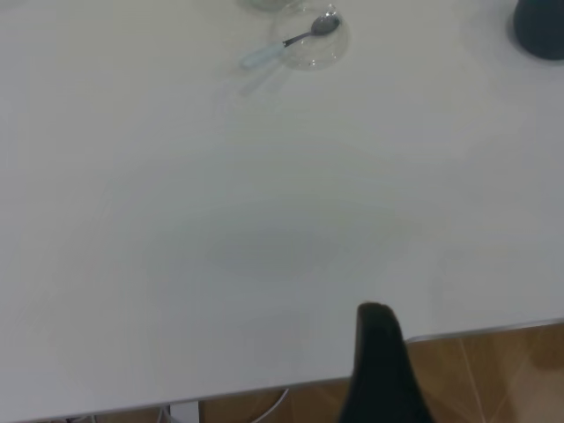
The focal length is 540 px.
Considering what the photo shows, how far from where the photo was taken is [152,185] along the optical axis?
1.758ft

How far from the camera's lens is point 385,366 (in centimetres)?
9.4

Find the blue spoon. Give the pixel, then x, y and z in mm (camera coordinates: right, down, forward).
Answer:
[291, 42], at (4, -197, 610)

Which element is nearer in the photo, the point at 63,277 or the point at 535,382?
the point at 63,277

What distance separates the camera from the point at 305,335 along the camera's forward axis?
18.70 inches

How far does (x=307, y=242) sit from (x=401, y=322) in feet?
0.364

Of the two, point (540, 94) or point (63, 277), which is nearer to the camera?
point (63, 277)

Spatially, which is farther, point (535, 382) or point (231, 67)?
point (535, 382)

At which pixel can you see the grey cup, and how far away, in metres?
[539, 27], 0.565 metres

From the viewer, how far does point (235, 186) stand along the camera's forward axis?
21.10 inches

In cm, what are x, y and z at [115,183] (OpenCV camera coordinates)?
(-17.1, -3.4, 53.7)

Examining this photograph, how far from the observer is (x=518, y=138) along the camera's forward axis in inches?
21.94

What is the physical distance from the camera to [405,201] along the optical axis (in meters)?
0.528

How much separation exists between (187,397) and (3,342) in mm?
168

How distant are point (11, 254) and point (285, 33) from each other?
1.214ft

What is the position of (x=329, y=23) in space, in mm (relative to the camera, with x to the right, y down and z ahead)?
(47, -223, 621)

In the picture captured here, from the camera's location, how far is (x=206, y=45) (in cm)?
61.0

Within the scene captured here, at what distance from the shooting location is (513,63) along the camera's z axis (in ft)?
1.960

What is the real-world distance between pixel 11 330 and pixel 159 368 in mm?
136
